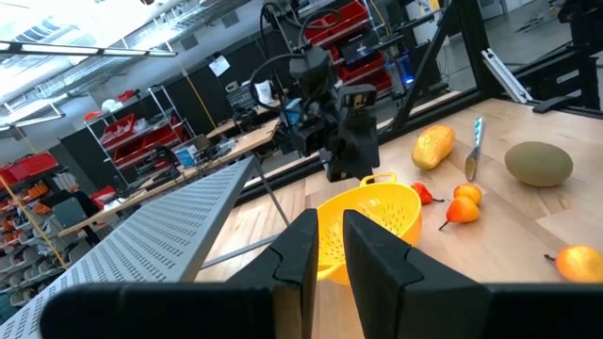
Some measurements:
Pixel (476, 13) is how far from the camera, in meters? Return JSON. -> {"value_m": 0.652}
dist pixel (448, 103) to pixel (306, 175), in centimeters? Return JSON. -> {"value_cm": 39.4}
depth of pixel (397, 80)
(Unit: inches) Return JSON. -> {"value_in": 168.4}
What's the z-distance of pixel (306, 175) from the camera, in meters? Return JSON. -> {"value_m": 0.783}
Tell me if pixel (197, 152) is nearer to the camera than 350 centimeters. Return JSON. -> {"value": true}
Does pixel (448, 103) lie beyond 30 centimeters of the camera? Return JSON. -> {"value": true}
